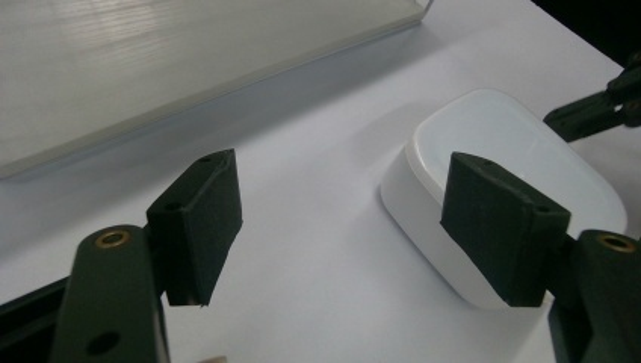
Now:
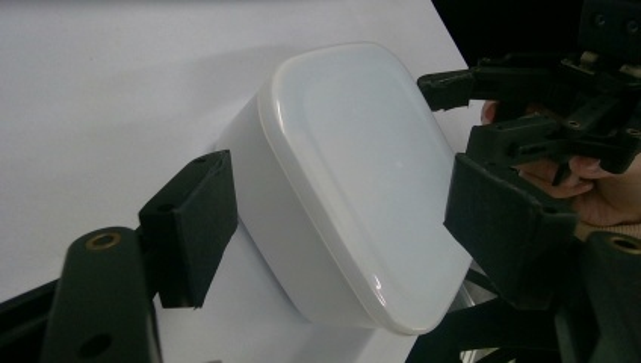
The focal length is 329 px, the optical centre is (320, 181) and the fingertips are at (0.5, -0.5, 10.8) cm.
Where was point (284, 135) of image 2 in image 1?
[425, 168]
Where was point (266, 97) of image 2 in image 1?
[410, 143]
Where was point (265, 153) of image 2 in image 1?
[415, 181]
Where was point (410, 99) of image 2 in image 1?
[529, 126]
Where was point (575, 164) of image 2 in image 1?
out of view
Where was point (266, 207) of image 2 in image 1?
[423, 220]
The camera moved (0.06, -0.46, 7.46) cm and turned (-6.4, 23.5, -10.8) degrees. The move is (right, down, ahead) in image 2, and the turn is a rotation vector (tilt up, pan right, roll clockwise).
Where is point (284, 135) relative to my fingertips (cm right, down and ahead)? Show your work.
Same point in image 1: (425, 168)
Lens distortion: small
Corrected for the turn = (425, 168) rotated by (6.4, -23.5, 10.8) degrees = (292, 139)
Shift in x = 292 − 284 = 8 px, too small to triangulate
Depth by eye ≈ 11.6 cm
Right of the camera = (x − centre x) × depth ÷ focal length = (284 − 320) × 11.6 ÷ 329 = -1.3 cm
Down from the camera = (y − centre y) × depth ÷ focal length = (135 − 181) × 11.6 ÷ 329 = -1.6 cm
From the fingertips = (right, down, depth) − fingertips = (-1.3, -1.6, 11.6) − (0.5, -0.5, 10.8) = (-1.8, -1.1, 0.8) cm
Between the fingers? maybe
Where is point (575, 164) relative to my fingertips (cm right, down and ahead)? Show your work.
Same point in image 1: out of view, so can't triangulate
Depth by eye ≈ 19.7 cm
Right of the camera ≈ 15.4 cm
Down from the camera ≈ -1.1 cm
From the fingertips = (right, down, depth) − fingertips = (15.4, -1.1, 19.7) − (0.5, -0.5, 10.8) = (14.9, -0.6, 8.9) cm
Between the fingers? no
